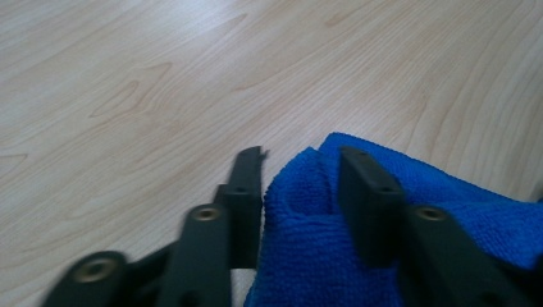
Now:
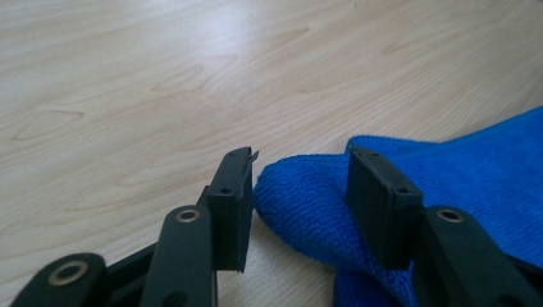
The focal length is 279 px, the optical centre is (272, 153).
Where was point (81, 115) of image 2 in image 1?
[25, 156]
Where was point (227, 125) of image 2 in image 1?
[165, 141]
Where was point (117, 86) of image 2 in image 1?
[56, 119]
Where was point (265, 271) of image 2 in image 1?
hidden
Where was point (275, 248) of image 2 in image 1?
hidden
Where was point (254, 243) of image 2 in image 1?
hidden
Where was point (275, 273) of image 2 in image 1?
hidden
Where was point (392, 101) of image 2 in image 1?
[334, 81]
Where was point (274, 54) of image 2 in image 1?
[210, 52]
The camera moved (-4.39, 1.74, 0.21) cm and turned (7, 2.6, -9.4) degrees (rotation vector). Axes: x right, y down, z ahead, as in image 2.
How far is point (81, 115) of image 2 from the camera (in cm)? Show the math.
Match in image 1: (25, 156)
Lens distortion: small
Without the rotation = (25, 156) rotated by (-7, -2.6, 9.4) degrees = (2, 148)
Shift in x = 2 - 81 = -79 px
Pixels from centre = 2 - 272 = -270 px
Depth = (focal length × move right - pixels from centre × move ahead) / shift = (279 × (-4.39) - (-270) × 0.21) / (-79) = (-1224.81 - (-56.7)) / (-79) = -1168.11 / (-79) = 14.8 cm
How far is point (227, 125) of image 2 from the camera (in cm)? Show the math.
Match in image 1: (165, 141)
Lens distortion: small
Without the rotation = (165, 141) rotated by (-7, -2.6, 9.4) degrees = (151, 156)
Shift in x = 151 - 227 = -76 px
Pixels from centre = 151 - 272 = -121 px
Depth = (focal length × move right - pixels from centre × move ahead) / shift = (279 × (-4.39) - (-121) × 0.21) / (-76) = (-1224.81 - (-25.41)) / (-76) = -1199.4 / (-76) = 15.8 cm
